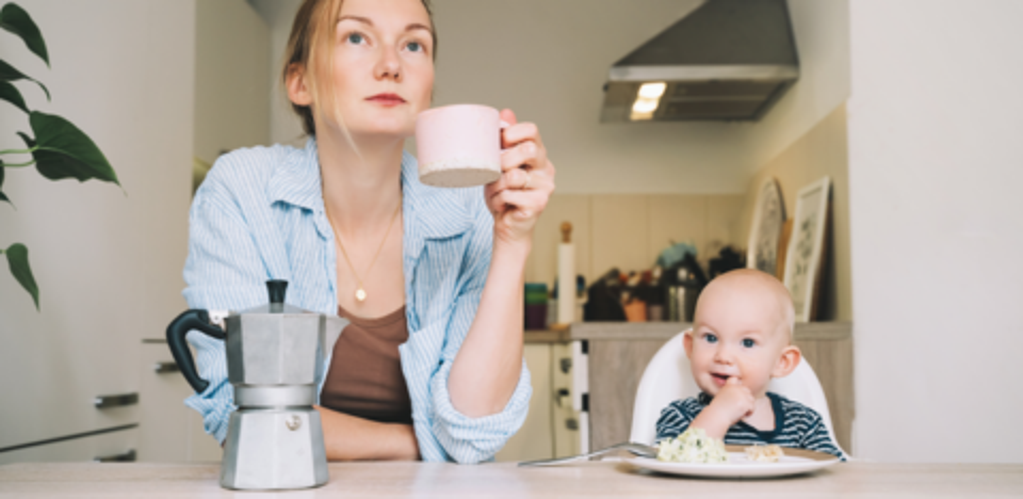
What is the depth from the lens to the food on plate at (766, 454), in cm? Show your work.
Edge pixels: (744, 453), (784, 453)
True size across the view ≈ 3.6 cm
Apparent size = 784 − 744 = 40 px
Focal length ≈ 830 px
Distance = focal length × true size ÷ apparent size = 830 × 3.6 ÷ 40 = 74.7 cm
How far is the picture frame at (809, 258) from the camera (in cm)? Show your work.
Edge pixels: (824, 176), (798, 321)
True size across the view ≈ 37.5 cm
Apparent size = √((824 − 798)² + (321 − 176)²) = 147 px
Distance = focal length × true size ÷ apparent size = 830 × 37.5 ÷ 147 = 211.7 cm
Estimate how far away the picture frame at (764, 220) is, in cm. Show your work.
Edge pixels: (776, 178), (759, 269)
True size across the view ≈ 29.7 cm
Apparent size = √((776 − 759)² + (269 − 178)²) = 93 px
Distance = focal length × true size ÷ apparent size = 830 × 29.7 ÷ 93 = 265.1 cm
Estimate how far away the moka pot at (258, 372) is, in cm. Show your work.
Edge pixels: (272, 279), (272, 488)
True size across the view ≈ 17.4 cm
Apparent size = 488 − 279 = 209 px
Distance = focal length × true size ÷ apparent size = 830 × 17.4 ÷ 209 = 69.1 cm
